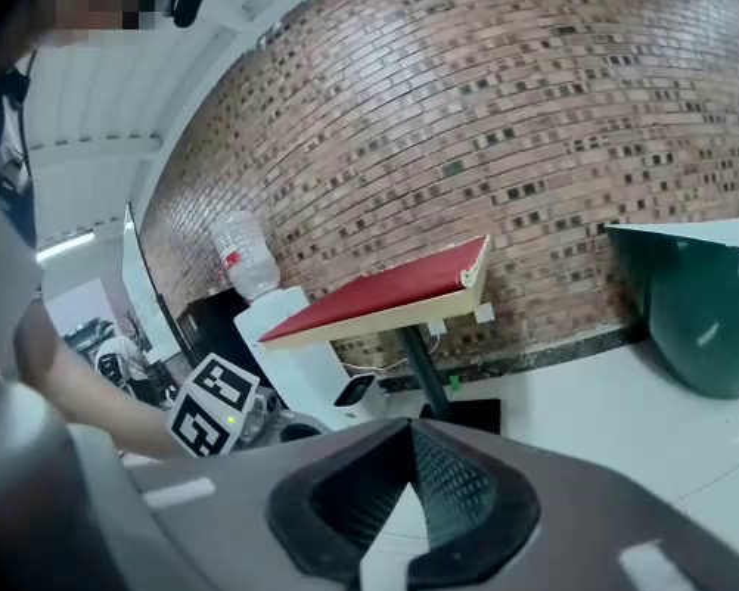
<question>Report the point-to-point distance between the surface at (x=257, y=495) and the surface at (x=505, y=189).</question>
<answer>around 1026 millimeters</answer>
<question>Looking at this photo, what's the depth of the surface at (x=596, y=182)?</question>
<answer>around 566 millimeters</answer>
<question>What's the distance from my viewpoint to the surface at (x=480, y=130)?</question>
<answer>around 714 millimeters</answer>
